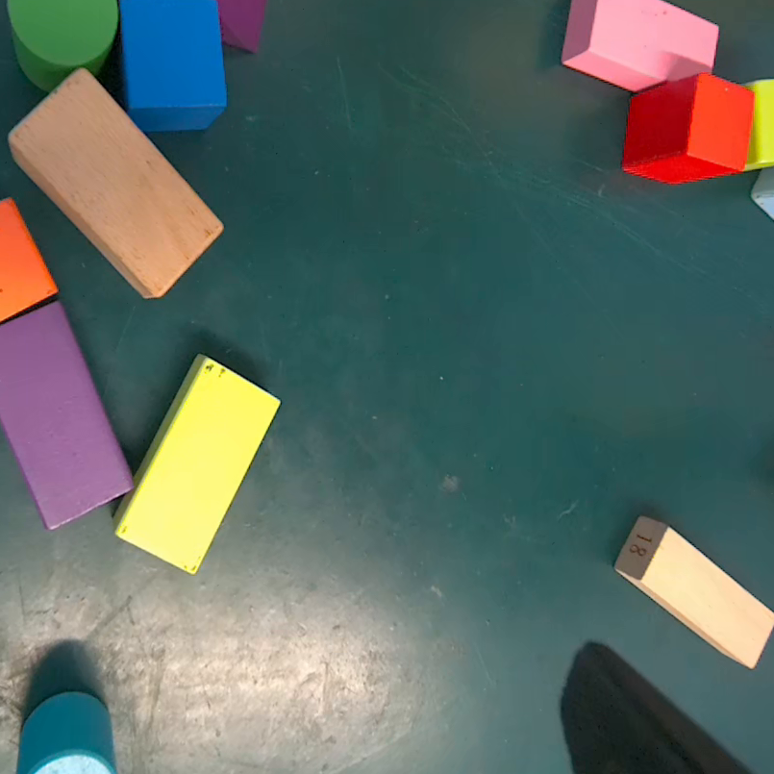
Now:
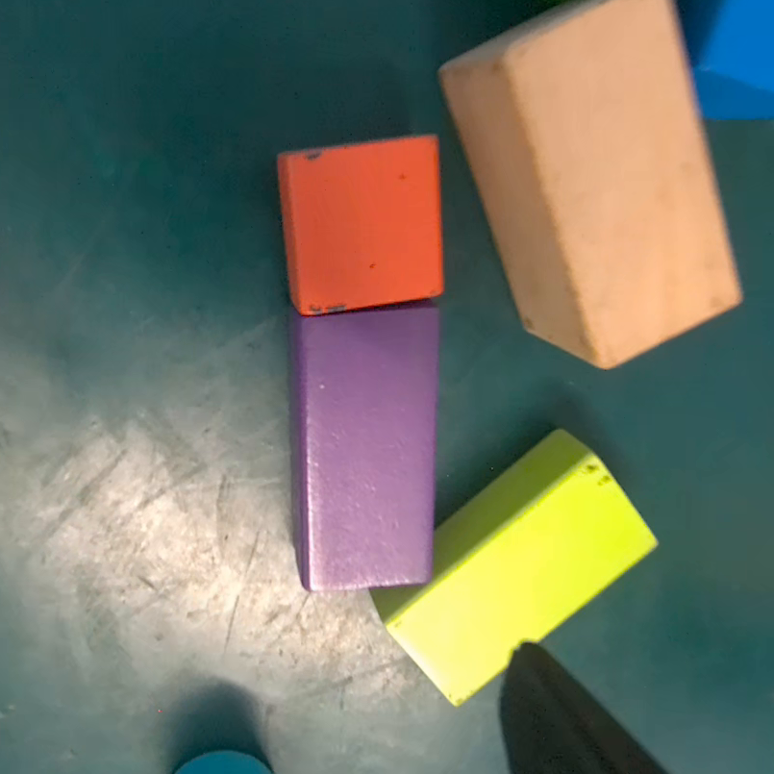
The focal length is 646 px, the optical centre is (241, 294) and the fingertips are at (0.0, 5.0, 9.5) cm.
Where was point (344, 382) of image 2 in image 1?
[13, 373]
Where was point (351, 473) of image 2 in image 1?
[43, 432]
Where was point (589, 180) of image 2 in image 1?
[92, 190]
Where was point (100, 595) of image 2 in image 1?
out of view
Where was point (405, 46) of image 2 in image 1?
out of view
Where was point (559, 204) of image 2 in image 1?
[81, 209]
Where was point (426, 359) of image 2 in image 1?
[65, 337]
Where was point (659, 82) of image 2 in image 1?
[110, 123]
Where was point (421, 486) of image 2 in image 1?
[99, 424]
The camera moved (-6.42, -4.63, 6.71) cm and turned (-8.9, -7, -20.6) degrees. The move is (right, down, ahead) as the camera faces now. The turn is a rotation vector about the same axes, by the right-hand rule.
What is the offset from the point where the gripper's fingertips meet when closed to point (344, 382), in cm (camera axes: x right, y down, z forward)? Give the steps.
In image 1: (13, 373)
Lens distortion: small
Without the rotation = (13, 373) rotated by (8.9, 7, 20.6) degrees = (102, 205)
Parallax in x = 102 - 344 = -242 px
Pixels from centre = 102 - 241 = -139 px
Depth = (focal length * move right - pixels from centre * move ahead) / parallax = (646 * (-6.42) - (-139) * 6.71) / (-242) = (-4147.32 - (-932.69)) / (-242) = -3214.63 / (-242) = 13.3 cm
Right of the camera = (x - centre x) * depth / focal length = (344 - 241) * 13.3 / 646 = 2.1 cm
Down from the camera = (y - centre y) * depth / focal length = (382 - 294) * 13.3 / 646 = 1.8 cm
Offset = (right, down, depth) - fingertips = (2.1, 1.8, 13.3) - (0.0, 5.0, 9.5) = (2.1, -3.2, 3.8) cm
If I closed now, would that point be between the fingertips? no
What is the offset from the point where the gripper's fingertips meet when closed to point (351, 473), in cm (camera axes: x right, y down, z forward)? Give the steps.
In image 1: (43, 432)
Lens distortion: small
Without the rotation = (43, 432) rotated by (8.9, 7, 20.6) degrees = (111, 268)
Parallax in x = 111 - 351 = -240 px
Pixels from centre = 111 - 241 = -130 px
Depth = (focal length * move right - pixels from centre * move ahead) / parallax = (646 * (-6.42) - (-130) * 6.71) / (-240) = (-4147.32 - (-872.3)) / (-240) = -3275.02 / (-240) = 13.6 cm
Right of the camera ~ 2.3 cm
Down from the camera ~ 3.5 cm
Offset = (right, down, depth) - fingertips = (2.3, 3.5, 13.6) - (0.0, 5.0, 9.5) = (2.3, -1.5, 4.1) cm
If I closed now, would that point be between the fingertips? no
